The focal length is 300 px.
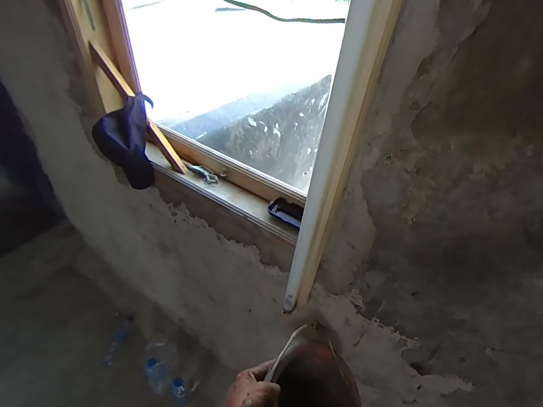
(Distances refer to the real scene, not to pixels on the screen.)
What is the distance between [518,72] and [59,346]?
5.939 ft

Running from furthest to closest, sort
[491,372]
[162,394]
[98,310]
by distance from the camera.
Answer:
1. [98,310]
2. [162,394]
3. [491,372]

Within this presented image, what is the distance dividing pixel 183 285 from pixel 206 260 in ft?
1.00

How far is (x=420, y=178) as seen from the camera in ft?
1.40

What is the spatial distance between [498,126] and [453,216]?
0.14 metres

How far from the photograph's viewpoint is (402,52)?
36.3 cm

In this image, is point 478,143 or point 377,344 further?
point 377,344

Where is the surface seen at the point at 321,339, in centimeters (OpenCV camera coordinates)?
(10.4, 28.4, 63.0)

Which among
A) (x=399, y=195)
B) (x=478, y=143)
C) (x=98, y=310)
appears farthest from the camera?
(x=98, y=310)

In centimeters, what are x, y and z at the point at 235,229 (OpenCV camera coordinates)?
(-9.3, 6.8, 77.5)

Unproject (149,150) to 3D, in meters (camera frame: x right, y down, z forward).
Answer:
(-0.334, -0.145, 0.824)

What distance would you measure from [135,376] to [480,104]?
152.1cm

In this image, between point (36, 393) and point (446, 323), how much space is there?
5.243 ft

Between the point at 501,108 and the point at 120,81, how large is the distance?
2.555ft

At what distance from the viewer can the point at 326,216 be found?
512 mm

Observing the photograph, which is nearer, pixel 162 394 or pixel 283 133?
pixel 283 133

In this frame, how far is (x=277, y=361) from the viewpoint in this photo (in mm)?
542

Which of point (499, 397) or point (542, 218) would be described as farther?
point (499, 397)

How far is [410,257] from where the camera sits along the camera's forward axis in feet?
1.66

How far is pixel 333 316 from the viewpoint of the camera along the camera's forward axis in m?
0.70

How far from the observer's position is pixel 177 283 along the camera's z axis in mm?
1206

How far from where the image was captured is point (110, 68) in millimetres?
730

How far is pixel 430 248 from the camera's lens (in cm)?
47.5
